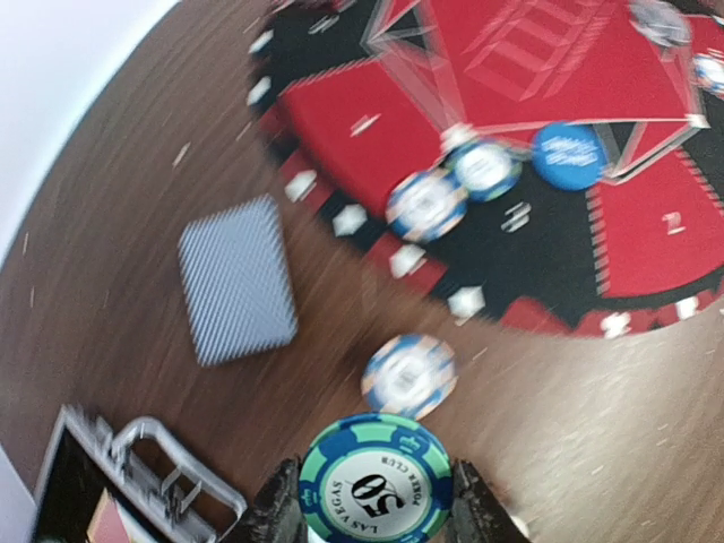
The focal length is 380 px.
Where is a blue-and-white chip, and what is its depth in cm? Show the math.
Pixel: (408, 378)
Edges: (368, 366), (454, 384)
Span in pixels = √((454 - 368)² + (384 - 366)²) = 88 px
Actual span ≈ 4.5 cm
Depth = focal length × actual span / span in pixels = 380 × 4.5 / 88 = 19.4 cm
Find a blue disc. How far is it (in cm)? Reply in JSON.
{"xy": [569, 155], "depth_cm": 21.3}
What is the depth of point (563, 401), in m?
0.194
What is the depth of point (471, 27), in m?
0.245
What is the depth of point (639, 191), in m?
0.206
